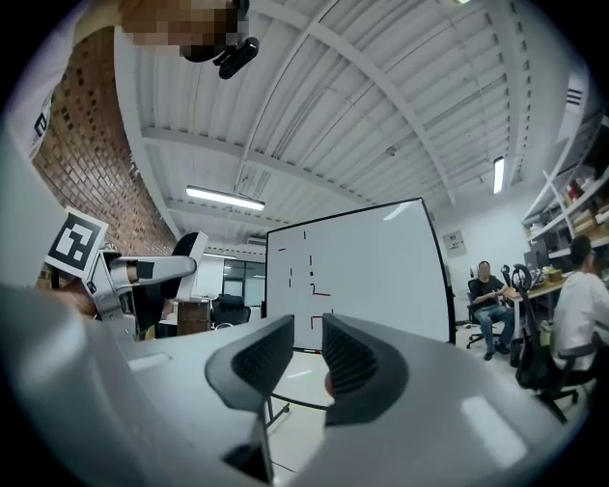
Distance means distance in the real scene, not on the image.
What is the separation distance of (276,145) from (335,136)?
74.6 cm

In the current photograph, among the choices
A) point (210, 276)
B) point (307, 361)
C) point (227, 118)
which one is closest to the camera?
point (307, 361)

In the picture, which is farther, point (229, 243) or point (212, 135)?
point (229, 243)

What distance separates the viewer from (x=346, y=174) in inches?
85.12

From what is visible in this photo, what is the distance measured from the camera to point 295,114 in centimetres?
125.3

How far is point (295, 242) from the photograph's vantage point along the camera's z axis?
1.08 meters

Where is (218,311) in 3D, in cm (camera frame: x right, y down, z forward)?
(-121.6, 95.6, 178.6)

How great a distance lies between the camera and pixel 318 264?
0.95 metres

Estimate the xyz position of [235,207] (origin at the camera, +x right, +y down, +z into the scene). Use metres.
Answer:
(-1.487, -0.762, 2.899)

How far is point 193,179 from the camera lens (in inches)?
77.91

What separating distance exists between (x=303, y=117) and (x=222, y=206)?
236.6cm

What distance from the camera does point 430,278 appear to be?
0.65 meters

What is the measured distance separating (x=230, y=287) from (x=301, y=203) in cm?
315.0

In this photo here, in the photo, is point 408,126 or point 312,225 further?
point 408,126

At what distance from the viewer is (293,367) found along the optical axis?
755mm

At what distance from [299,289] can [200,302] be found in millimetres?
1746

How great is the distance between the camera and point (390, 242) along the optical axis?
2.625 feet

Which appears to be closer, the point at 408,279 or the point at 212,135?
the point at 408,279

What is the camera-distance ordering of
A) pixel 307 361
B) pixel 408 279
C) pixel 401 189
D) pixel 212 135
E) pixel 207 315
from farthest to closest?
pixel 401 189 > pixel 207 315 > pixel 212 135 > pixel 307 361 > pixel 408 279

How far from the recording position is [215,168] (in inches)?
72.63

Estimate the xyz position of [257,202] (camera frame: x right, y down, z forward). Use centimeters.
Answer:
(-70.8, -60.6, 207.8)

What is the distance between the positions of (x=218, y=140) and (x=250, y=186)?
3.167 feet

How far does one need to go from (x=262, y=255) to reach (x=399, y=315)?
4.22 meters
